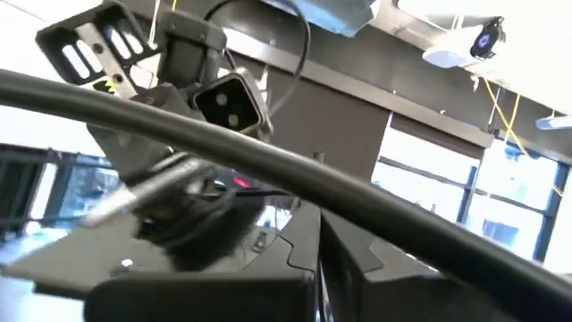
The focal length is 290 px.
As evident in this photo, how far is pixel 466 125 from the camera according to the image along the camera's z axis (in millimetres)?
3685

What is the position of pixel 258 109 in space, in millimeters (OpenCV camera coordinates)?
(-25, -39, 216)

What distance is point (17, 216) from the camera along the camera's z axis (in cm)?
223.7

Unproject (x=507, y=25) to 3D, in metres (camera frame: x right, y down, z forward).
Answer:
(2.184, -1.379, 2.892)

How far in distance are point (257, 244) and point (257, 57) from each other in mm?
2542

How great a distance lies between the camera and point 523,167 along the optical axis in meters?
3.899

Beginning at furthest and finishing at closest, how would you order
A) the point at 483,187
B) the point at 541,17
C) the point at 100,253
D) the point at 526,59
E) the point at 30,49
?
the point at 483,187
the point at 526,59
the point at 541,17
the point at 30,49
the point at 100,253

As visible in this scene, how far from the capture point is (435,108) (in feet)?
11.807

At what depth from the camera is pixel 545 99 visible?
3855mm

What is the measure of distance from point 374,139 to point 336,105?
0.628 meters

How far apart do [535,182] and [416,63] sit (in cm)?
241.7

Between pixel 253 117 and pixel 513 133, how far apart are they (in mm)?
4666

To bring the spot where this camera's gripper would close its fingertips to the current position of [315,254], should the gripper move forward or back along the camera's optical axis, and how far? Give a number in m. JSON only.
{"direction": "back", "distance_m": 0.044}

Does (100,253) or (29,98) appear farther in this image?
(100,253)

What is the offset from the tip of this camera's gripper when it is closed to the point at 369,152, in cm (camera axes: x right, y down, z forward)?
(92.5, -12.8, 335.3)

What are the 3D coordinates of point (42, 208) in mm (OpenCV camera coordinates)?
(-2149, 407, 2457)

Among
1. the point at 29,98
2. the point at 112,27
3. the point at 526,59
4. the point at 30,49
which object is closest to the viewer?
the point at 29,98

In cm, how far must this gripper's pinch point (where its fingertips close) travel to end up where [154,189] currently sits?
12.2

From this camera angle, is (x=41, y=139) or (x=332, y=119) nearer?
(x=41, y=139)

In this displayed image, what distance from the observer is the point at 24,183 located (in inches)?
86.42

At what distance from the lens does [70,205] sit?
2.654 m

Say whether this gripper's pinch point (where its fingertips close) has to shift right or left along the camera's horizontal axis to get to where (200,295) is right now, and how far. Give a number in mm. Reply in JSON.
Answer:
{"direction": "left", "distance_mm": 22}

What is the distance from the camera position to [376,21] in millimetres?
3385

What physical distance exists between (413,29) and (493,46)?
0.887 metres

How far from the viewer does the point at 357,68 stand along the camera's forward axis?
3.373m

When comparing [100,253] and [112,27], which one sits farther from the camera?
[100,253]

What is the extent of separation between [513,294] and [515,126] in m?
4.828
